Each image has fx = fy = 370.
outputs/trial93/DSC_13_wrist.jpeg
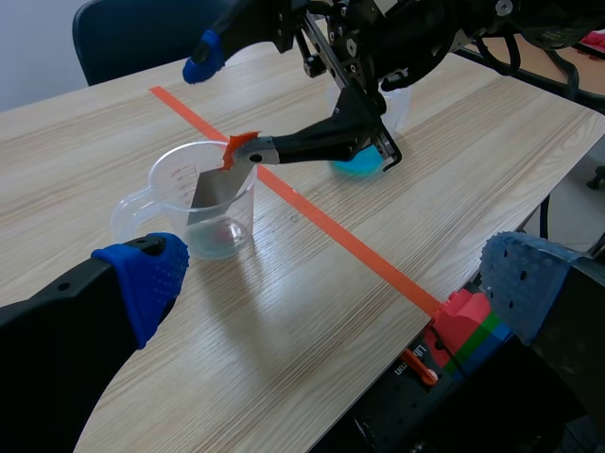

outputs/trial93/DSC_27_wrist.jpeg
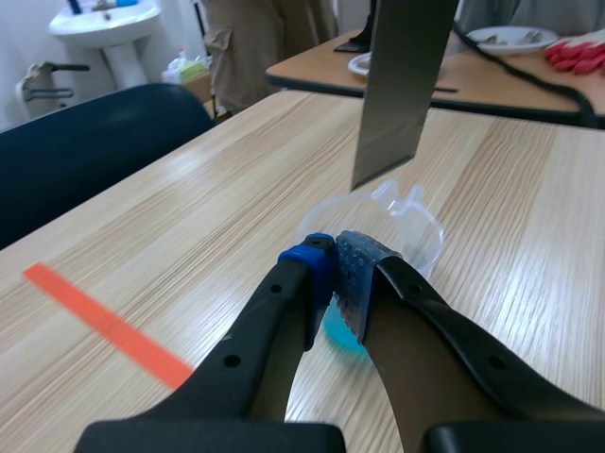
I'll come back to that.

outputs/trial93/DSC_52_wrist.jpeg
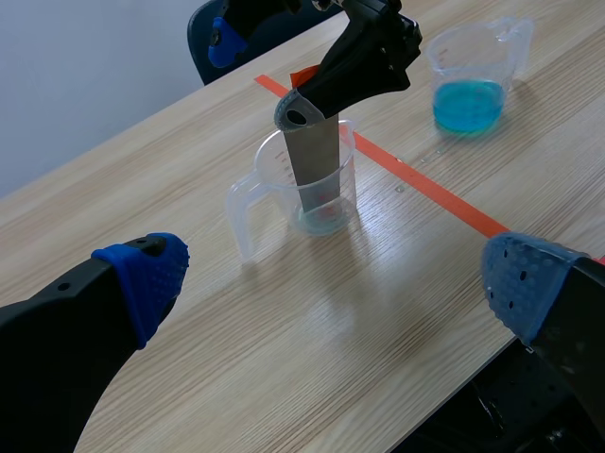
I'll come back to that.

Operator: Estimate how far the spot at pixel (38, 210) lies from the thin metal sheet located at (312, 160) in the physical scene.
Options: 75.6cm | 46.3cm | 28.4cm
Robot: 46.3cm
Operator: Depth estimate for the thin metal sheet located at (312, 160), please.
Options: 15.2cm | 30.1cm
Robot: 30.1cm
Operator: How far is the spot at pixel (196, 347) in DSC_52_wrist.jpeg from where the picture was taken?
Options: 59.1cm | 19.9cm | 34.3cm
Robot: 34.3cm
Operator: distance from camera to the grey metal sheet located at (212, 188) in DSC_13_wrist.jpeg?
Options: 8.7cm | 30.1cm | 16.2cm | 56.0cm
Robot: 30.1cm
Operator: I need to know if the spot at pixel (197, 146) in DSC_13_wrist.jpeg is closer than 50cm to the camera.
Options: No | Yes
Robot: Yes
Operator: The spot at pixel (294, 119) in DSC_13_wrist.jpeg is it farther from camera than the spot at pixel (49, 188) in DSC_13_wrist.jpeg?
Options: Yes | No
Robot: Yes
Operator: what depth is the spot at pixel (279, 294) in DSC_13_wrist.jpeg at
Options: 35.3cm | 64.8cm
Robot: 35.3cm
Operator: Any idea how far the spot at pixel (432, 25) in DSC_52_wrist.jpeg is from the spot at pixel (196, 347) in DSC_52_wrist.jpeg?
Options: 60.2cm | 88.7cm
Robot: 60.2cm
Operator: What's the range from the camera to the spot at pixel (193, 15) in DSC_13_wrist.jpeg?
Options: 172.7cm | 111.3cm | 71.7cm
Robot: 71.7cm
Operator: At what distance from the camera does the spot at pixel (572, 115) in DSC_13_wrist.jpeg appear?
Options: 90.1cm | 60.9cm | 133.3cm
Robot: 60.9cm
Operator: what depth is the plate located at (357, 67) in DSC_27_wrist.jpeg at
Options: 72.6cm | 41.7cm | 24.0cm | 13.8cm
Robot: 72.6cm
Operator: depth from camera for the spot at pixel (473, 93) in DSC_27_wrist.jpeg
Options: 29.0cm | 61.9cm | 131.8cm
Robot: 61.9cm
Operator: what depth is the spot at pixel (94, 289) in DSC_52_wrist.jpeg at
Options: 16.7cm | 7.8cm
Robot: 7.8cm
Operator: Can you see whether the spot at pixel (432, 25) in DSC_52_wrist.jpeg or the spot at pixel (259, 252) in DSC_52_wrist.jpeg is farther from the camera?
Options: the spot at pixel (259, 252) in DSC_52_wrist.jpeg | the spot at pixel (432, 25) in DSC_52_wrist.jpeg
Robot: the spot at pixel (432, 25) in DSC_52_wrist.jpeg
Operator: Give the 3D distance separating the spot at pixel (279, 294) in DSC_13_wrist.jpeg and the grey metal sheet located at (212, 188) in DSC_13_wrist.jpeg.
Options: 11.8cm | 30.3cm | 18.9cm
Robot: 11.8cm
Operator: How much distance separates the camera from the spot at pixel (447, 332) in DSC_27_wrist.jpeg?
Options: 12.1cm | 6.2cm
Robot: 6.2cm
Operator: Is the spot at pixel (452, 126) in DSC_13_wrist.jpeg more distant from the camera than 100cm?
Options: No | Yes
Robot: No
